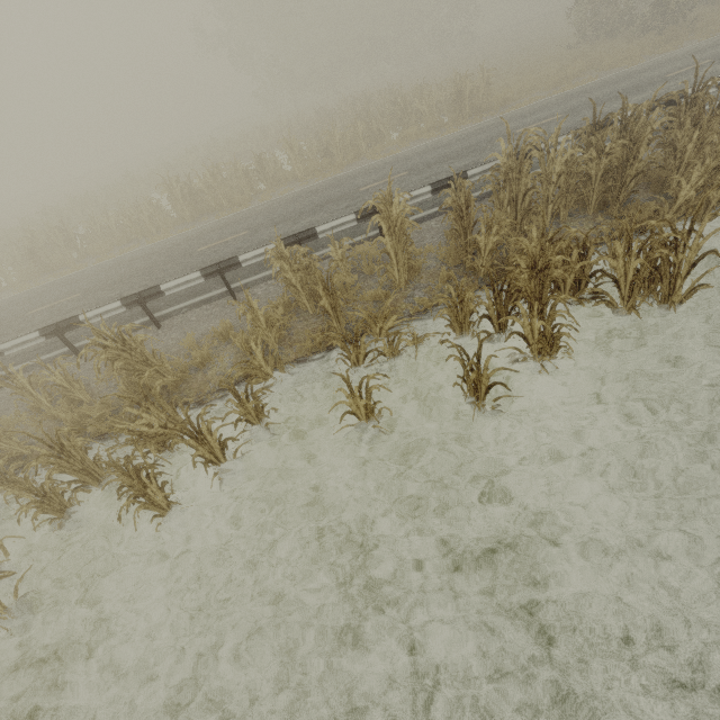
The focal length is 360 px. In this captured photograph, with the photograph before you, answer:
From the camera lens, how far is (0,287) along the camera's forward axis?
54.6ft

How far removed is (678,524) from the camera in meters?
3.78

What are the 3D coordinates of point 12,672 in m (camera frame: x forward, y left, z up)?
(4.55, 4.38, -3.94)

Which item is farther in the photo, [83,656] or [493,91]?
[493,91]

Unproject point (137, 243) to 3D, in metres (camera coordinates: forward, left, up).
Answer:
(15.91, 9.82, 5.15)

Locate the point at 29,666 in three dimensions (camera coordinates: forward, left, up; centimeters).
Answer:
(454, 417, -387)

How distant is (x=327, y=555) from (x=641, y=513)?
12.0ft

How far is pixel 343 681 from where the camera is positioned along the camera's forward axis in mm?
3635

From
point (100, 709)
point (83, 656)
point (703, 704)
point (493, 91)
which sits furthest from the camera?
point (493, 91)

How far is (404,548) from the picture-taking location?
4.42 m

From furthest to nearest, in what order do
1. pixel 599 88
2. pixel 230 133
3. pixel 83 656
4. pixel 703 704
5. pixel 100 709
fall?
pixel 230 133 → pixel 599 88 → pixel 83 656 → pixel 100 709 → pixel 703 704

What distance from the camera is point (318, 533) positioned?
4.84 meters

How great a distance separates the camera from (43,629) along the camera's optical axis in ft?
15.9

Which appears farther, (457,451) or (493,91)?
(493,91)

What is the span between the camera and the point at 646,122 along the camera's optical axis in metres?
7.09

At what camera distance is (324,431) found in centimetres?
615

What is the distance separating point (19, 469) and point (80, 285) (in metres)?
8.42

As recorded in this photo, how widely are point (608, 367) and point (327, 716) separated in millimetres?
5630

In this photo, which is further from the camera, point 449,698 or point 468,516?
point 468,516

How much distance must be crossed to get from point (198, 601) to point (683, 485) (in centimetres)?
594

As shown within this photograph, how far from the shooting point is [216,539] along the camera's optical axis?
5176mm
